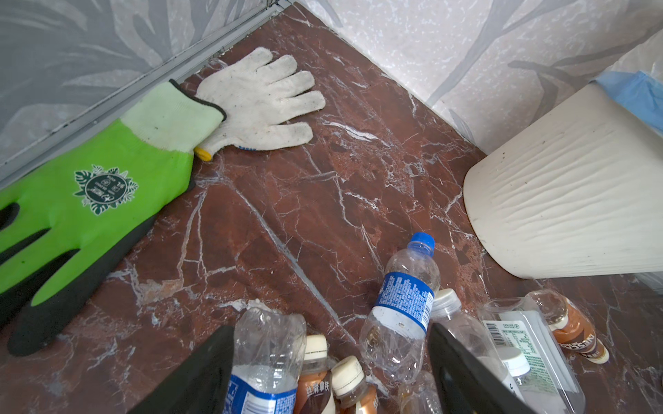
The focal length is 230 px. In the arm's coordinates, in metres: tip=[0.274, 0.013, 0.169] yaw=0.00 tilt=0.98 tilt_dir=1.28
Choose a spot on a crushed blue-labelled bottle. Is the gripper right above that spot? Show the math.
Crushed blue-labelled bottle: at (270, 335)
Going straight down, the gripper lands at: (275, 335)
Offset right in the image ≈ -0.003 m
Offset up in the image ≈ 0.000 m
Image right, in the arm's axes = (cos(yaw), sin(yaw)) = (cos(0.00), sin(0.00)) = (1.000, 0.000)
Image up, in the arm's axes = (-sin(yaw), cos(yaw)) = (0.000, 1.000)
Move = offset right · image right + offset up · image up = -0.003 · (1.000, 0.000) + 0.000 · (0.000, 1.000) = (-0.003, 0.000) m
Goal = tip + move = (0.274, 0.013) + (-0.003, 0.000) = (0.271, 0.013) m
Length of the move = √((-0.003)² + 0.000²) = 0.003 m
Lined up (within 0.02 m)? 0.003 < 0.02, so yes
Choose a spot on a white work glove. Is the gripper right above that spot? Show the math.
White work glove: at (254, 89)
Going straight down, the gripper lands at: (275, 335)
Offset right in the image ≈ -0.046 m
Offset up in the image ≈ 0.281 m
Image right, in the arm's axes = (cos(yaw), sin(yaw)) = (cos(0.00), sin(0.00)) = (1.000, 0.000)
Image up, in the arm's axes = (-sin(yaw), cos(yaw)) = (0.000, 1.000)
Move = offset right · image right + offset up · image up = -0.046 · (1.000, 0.000) + 0.281 · (0.000, 1.000) = (-0.046, 0.281) m
Goal = tip + move = (0.274, 0.013) + (-0.046, 0.281) = (0.228, 0.294) m
Length of the move = √((-0.046)² + 0.281²) = 0.285 m
Lined up (within 0.02 m)? 0.285 ≥ 0.02, so no
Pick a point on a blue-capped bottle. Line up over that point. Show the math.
Blue-capped bottle: at (392, 337)
Going straight down, the gripper lands at: (275, 335)
Offset right in the image ≈ 0.112 m
Offset up in the image ≈ -0.003 m
Image right, in the arm's axes = (cos(yaw), sin(yaw)) = (cos(0.00), sin(0.00)) = (1.000, 0.000)
Image up, in the arm's axes = (-sin(yaw), cos(yaw)) = (0.000, 1.000)
Move = offset right · image right + offset up · image up = 0.112 · (1.000, 0.000) + (-0.003) · (0.000, 1.000) = (0.112, -0.003) m
Goal = tip + move = (0.274, 0.013) + (0.112, -0.003) = (0.386, 0.010) m
Length of the move = √(0.112² + (-0.003)²) = 0.112 m
Lined up before the move (within 0.02 m)? 0.112 ≥ 0.02, so no
